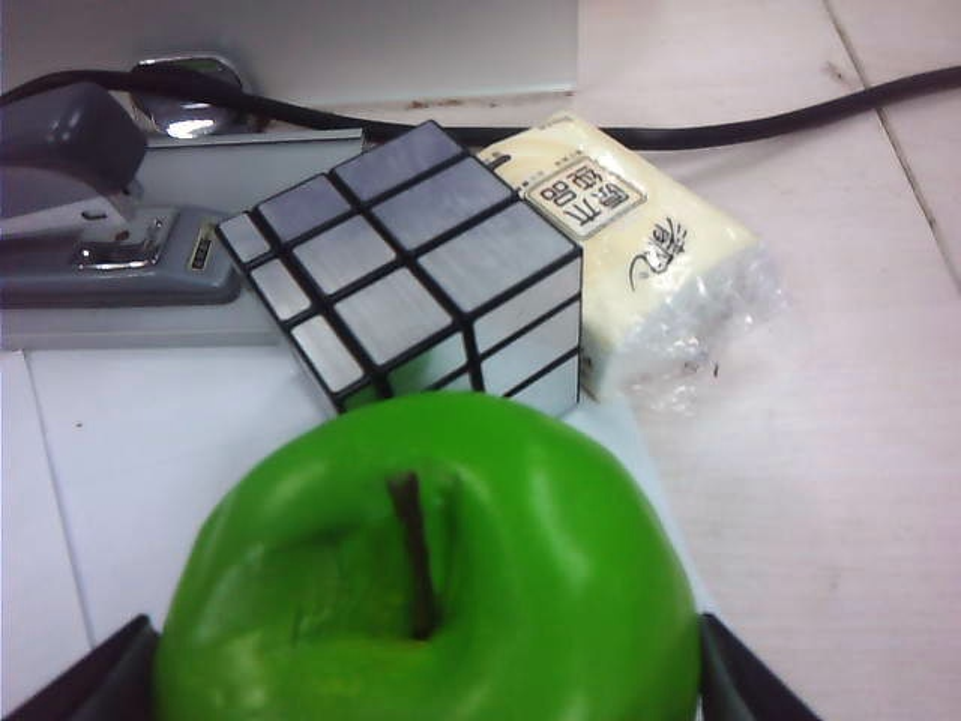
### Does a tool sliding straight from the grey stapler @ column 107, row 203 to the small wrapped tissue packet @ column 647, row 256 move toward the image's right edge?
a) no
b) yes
b

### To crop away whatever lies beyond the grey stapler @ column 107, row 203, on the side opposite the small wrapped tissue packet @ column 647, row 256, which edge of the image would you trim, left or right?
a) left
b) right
a

